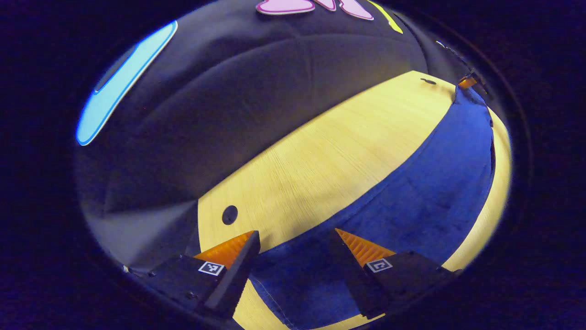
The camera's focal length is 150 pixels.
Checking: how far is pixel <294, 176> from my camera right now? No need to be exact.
27 centimetres.
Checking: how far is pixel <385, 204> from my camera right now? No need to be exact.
17 centimetres.
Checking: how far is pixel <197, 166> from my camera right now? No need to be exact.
26 centimetres.
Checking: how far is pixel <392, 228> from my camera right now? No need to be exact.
15 centimetres.
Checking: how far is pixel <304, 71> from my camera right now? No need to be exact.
20 centimetres.
